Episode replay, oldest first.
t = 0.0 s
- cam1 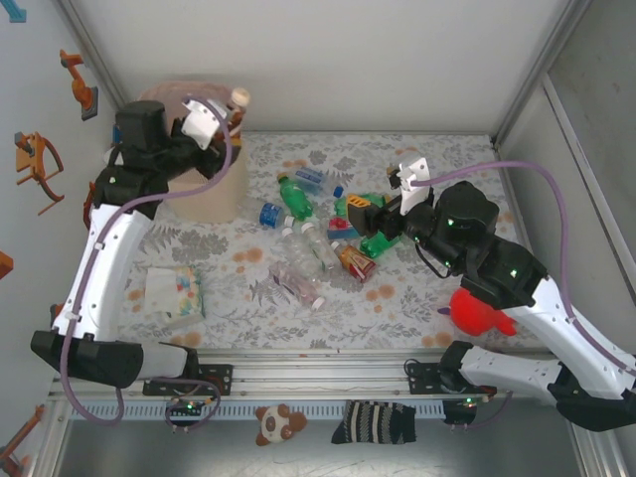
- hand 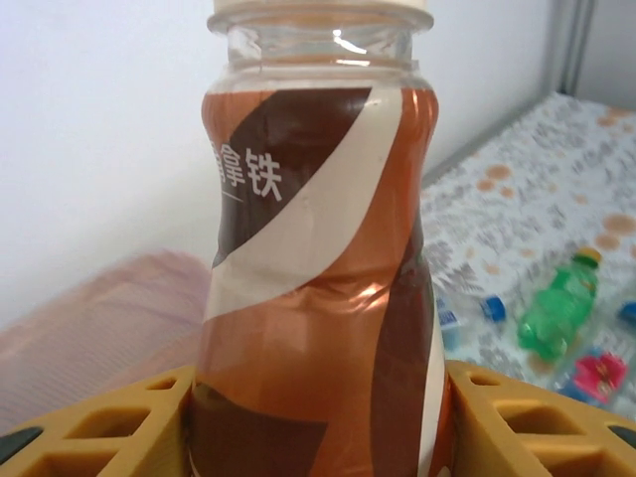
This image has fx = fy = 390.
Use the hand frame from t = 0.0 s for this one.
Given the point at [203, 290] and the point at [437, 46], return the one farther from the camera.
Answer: the point at [437, 46]
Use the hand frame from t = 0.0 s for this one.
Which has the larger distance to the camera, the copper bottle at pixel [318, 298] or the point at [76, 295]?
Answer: the point at [76, 295]
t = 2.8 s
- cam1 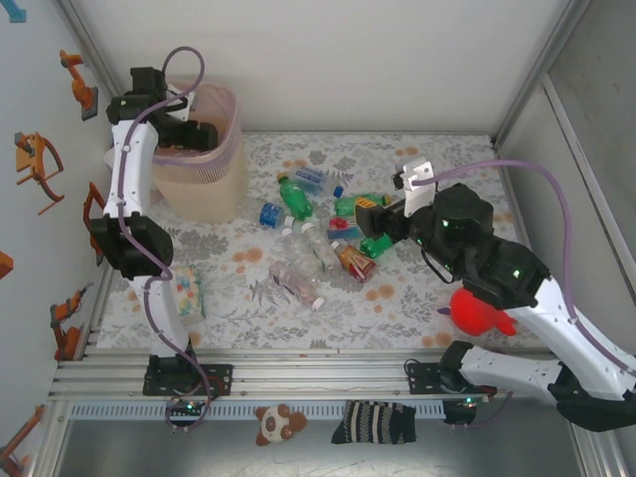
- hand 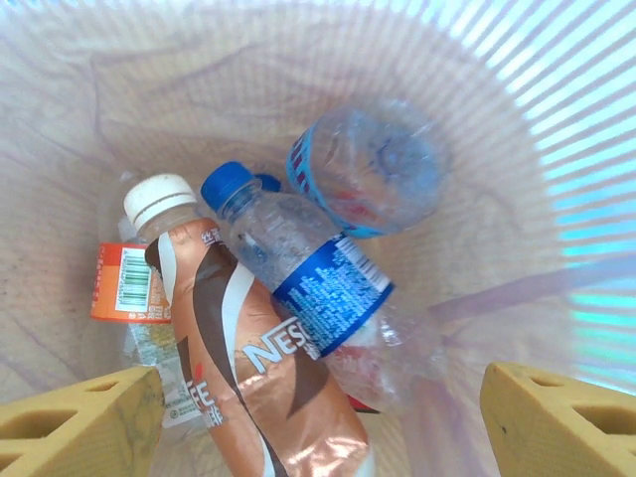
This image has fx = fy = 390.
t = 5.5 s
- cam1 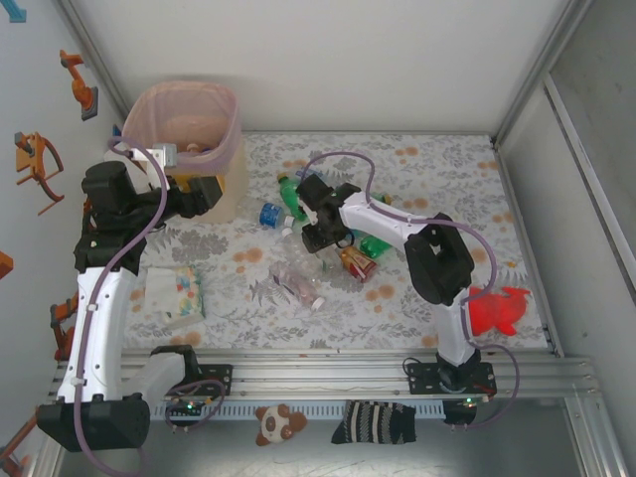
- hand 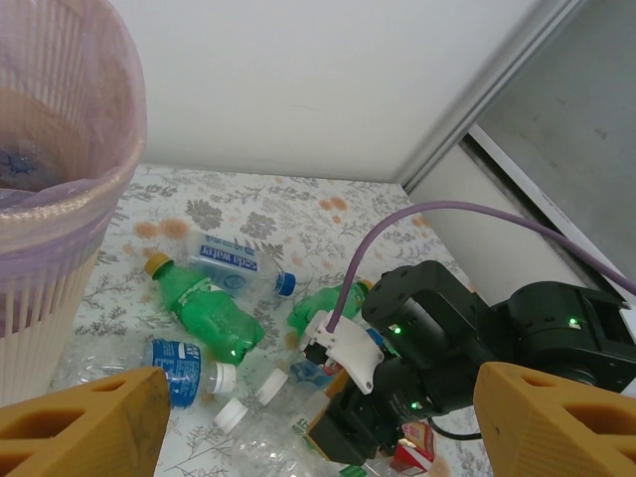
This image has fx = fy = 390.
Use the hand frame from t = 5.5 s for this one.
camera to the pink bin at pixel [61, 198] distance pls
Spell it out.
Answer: one hundred forty-five millimetres
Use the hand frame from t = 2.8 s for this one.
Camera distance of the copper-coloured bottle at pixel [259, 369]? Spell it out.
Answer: one hundred fifty-six millimetres
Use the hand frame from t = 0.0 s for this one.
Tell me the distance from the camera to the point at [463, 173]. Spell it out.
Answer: seven hundred sixteen millimetres
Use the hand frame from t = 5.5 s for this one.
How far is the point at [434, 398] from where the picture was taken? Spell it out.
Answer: three hundred thirteen millimetres
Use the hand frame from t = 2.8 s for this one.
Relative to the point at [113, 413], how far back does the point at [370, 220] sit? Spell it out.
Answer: one hundred seven millimetres
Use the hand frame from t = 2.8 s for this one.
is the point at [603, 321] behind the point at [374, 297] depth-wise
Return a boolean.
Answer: false
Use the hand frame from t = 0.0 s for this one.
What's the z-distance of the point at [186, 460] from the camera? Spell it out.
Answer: seventy-two millimetres
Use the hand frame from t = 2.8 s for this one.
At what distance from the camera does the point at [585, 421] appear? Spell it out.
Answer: sixty-four millimetres
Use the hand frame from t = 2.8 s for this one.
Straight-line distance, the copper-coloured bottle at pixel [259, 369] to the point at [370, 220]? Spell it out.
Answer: eighty-one millimetres
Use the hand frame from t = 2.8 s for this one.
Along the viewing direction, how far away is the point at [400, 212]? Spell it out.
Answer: one hundred seventy-four millimetres
